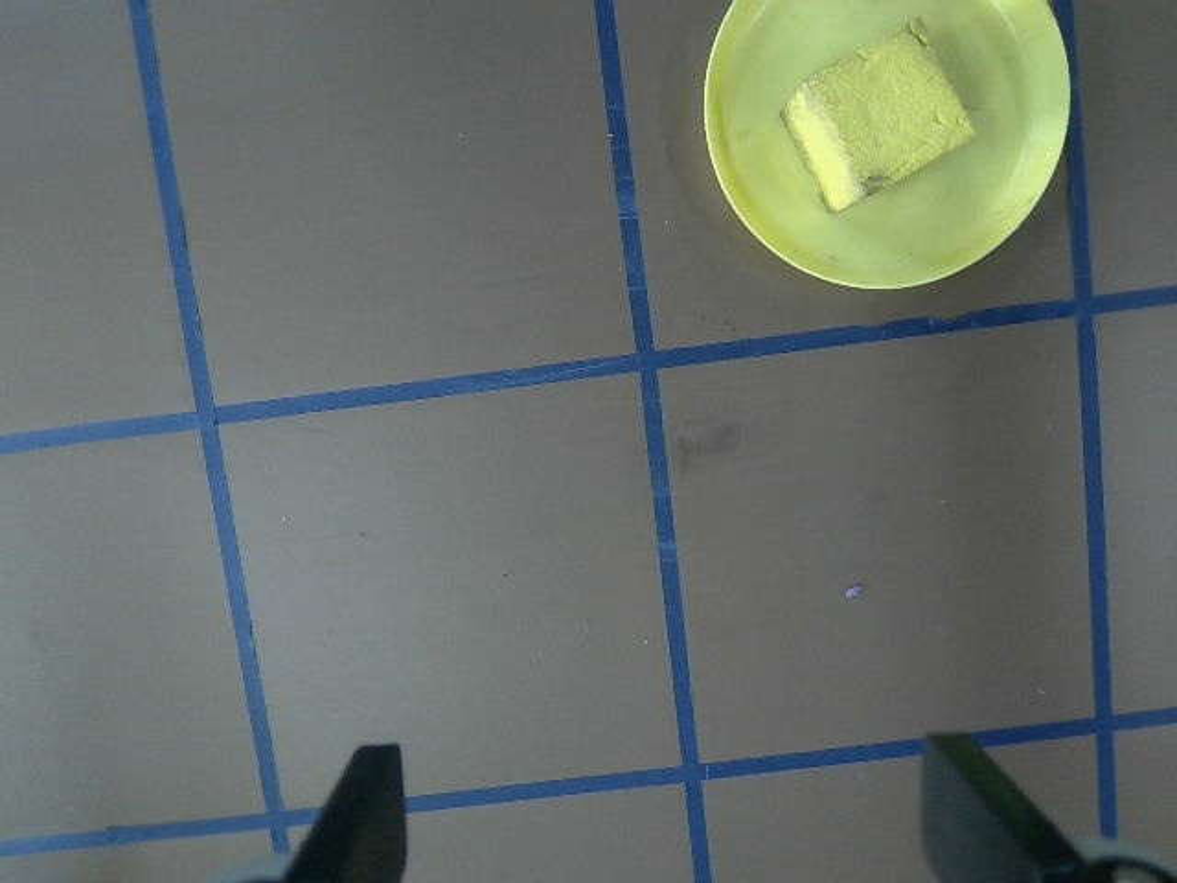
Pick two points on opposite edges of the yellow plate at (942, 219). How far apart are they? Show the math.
Actual span ≈ 18.0 cm
Edge pixels: (708, 144), (1062, 144)
Span in the image = 1062 - 708 = 354 px
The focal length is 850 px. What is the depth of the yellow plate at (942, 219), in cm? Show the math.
Depth = focal length × actual span / span in the image = 850 × 18.0 / 354 = 43.2 cm
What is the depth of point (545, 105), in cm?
44.6
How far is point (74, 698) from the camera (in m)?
0.490
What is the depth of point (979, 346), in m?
0.461
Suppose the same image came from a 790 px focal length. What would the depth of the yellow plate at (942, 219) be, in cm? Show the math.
Depth = focal length × actual span / span in the image = 790 × 18.0 / 354 = 40.2 cm
